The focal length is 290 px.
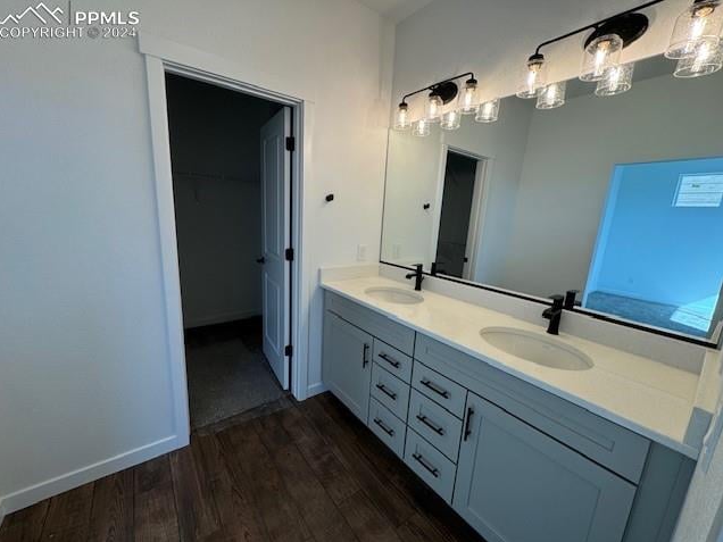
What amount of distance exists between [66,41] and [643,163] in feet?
7.50

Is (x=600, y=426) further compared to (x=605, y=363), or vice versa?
(x=605, y=363)

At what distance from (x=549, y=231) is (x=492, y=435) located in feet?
3.35

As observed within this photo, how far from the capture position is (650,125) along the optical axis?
1130 mm

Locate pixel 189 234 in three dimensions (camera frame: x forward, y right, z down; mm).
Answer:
(3110, -1849, -389)

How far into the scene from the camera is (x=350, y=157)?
1988mm

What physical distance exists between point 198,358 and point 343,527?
74.6 inches

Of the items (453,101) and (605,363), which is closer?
(605,363)

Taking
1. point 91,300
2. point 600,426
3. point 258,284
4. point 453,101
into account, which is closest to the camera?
point 600,426

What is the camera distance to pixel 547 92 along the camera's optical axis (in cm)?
133

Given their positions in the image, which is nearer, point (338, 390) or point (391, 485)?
point (391, 485)

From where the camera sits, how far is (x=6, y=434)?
3.99 ft

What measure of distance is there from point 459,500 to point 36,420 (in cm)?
189

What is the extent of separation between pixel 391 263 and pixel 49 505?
221 centimetres

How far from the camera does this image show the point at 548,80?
1333 millimetres

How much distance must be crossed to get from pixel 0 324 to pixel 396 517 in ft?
6.06

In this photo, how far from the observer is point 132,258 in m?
1.36

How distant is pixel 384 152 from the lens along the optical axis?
2155 mm

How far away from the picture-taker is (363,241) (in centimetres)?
219

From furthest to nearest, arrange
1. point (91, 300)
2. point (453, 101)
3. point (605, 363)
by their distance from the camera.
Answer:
point (453, 101)
point (91, 300)
point (605, 363)

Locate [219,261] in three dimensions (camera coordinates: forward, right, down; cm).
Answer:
(334, -163, -10)

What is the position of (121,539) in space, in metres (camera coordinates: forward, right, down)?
(1.19, -0.99, 1.11)

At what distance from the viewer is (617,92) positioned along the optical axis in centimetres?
118
